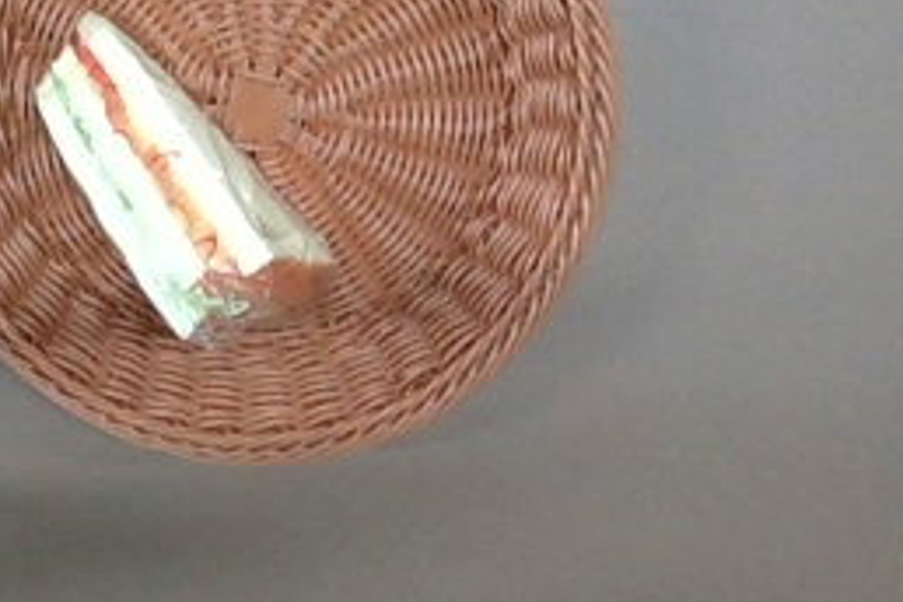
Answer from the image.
Operator: From the viewpoint of someone looking back toward the camera, is the basket seen at (257, 96) on their right or left?
Robot: right
Operator: Imagine wiping the image blank with a sideways stroke beginning at the left border. Does the basket seen at (257, 96) vanish ahead of the centre point?
Robot: yes
Operator: The sandwich would end up on which side, left or right, if the picture were turned through 360°?
Robot: left
Operator: If the image were cropped to keep only x < width / 2, would the sandwich be cut out?
Robot: no
